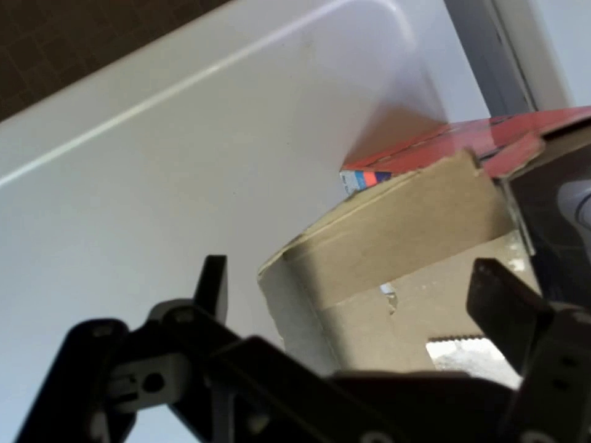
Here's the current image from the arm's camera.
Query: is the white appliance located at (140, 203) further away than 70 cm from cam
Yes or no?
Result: No.
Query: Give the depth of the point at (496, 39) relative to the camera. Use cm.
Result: 43.4 cm.
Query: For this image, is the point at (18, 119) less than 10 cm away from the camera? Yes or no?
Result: No.
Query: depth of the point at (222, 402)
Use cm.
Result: 9.5 cm.
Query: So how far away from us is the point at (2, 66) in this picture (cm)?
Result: 110.7 cm.
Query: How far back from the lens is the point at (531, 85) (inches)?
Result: 16.8 in.
